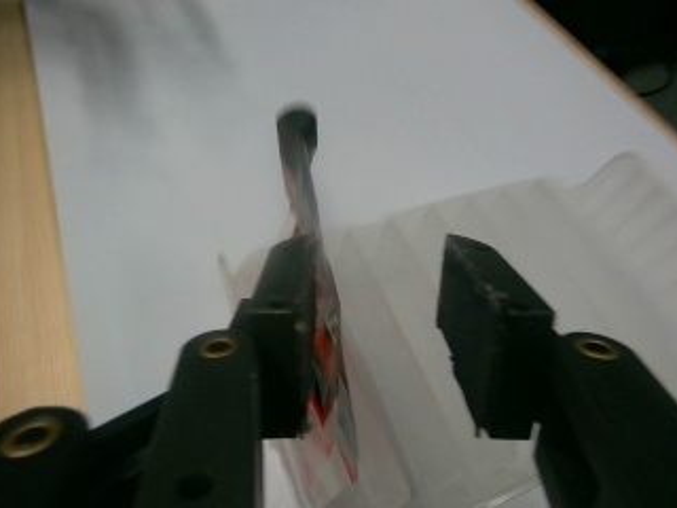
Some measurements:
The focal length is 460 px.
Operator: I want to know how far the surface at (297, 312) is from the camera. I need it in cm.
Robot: 7.4
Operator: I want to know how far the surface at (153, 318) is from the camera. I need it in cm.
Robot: 26.9
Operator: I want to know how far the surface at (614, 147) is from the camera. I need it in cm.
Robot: 39.9
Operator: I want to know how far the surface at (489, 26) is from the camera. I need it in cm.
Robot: 48.7
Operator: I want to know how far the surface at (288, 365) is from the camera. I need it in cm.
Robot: 7.5
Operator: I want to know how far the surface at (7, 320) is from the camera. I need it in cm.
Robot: 27.7
